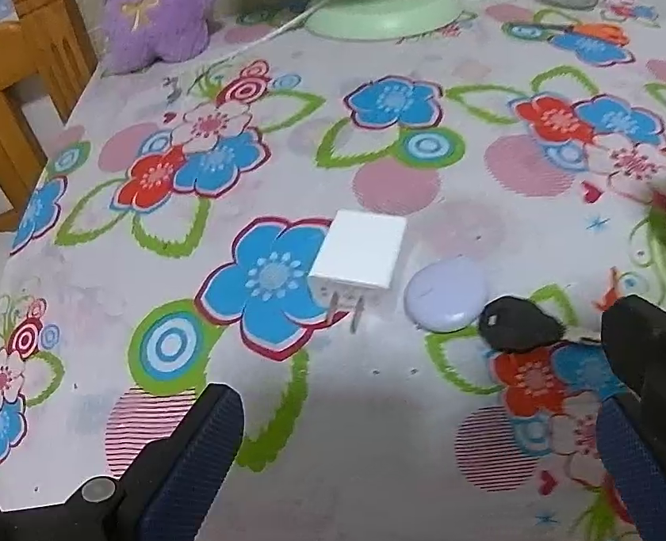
Which is closest to the camera between the point at (663, 43) and the point at (214, 443)? the point at (214, 443)
How do the point at (531, 290) and the point at (505, 78) compare, which is closer to the camera? the point at (531, 290)
Find the depth of the point at (340, 71). Answer in millimeters. 400 millimetres
How far is the point at (528, 432) from me, looking through this camera in millimeters? 184 millimetres
Report the depth value at the point at (409, 493). Answer in millimeters. 179 millimetres
